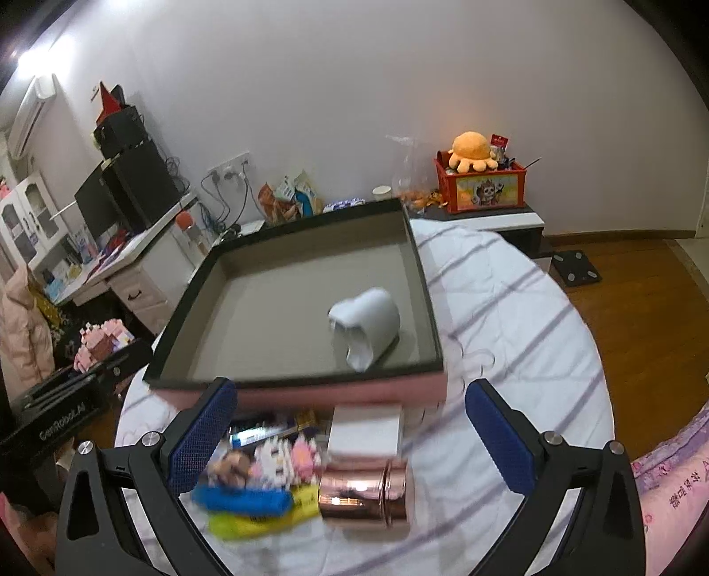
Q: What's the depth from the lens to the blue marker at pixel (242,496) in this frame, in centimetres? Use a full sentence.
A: The range from the camera to the blue marker at pixel (242,496) is 14.9 cm.
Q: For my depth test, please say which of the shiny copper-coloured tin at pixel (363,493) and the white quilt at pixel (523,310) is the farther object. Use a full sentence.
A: Between the shiny copper-coloured tin at pixel (363,493) and the white quilt at pixel (523,310), the object deeper in the scene is the white quilt.
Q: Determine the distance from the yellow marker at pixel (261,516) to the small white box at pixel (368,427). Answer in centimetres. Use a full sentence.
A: Measured point to point, the yellow marker at pixel (261,516) and the small white box at pixel (368,427) are 10.7 cm apart.
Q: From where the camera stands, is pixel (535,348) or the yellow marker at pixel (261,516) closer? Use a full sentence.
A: In the depth comparison of pixel (535,348) and the yellow marker at pixel (261,516), the closer one is the yellow marker at pixel (261,516).
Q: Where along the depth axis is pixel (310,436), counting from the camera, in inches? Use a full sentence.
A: Measured from the camera, pixel (310,436) is 7.5 in away.
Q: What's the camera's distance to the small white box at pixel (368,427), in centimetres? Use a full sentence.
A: The range from the camera to the small white box at pixel (368,427) is 17.6 cm.
